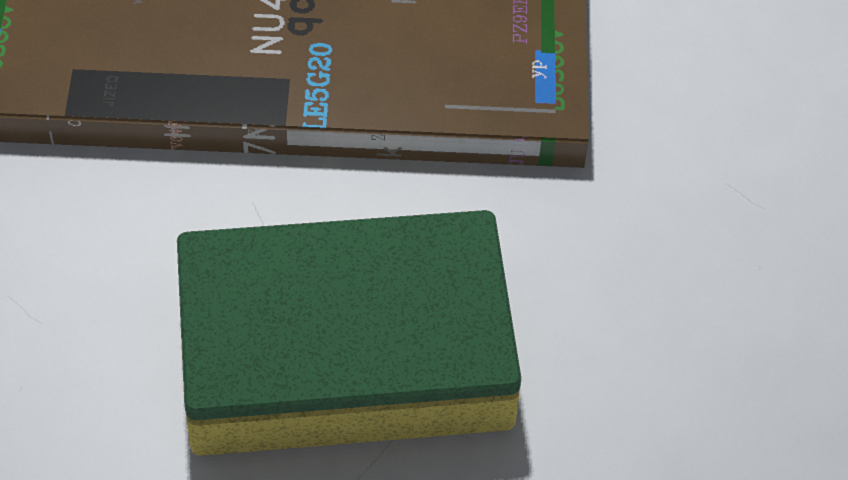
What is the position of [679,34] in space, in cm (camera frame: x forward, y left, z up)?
(65.5, -8.7, 7.0)

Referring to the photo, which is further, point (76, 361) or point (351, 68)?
point (351, 68)

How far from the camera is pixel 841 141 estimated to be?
0.631 m

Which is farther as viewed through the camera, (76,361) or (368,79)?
(368,79)

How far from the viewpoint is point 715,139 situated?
2.066 feet

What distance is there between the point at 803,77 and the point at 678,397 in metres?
0.134

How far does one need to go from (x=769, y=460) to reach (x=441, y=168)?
0.462 ft

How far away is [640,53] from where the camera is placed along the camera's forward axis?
0.650 meters

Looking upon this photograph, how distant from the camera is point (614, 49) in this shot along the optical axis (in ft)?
2.133

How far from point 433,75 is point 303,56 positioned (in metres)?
0.043

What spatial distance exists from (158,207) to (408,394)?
4.58 inches

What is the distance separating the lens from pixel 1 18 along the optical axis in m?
0.631

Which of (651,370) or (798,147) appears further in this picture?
(798,147)

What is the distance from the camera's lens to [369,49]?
629mm

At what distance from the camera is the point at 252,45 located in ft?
2.061

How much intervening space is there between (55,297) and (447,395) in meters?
0.129

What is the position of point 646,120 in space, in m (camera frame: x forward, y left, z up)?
(0.633, -0.073, 0.039)

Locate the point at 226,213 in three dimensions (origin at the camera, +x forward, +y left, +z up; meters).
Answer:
(0.607, 0.062, 0.008)

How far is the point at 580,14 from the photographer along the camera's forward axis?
0.640 m

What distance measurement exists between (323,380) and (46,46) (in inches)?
6.37

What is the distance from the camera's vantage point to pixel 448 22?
63.6 cm
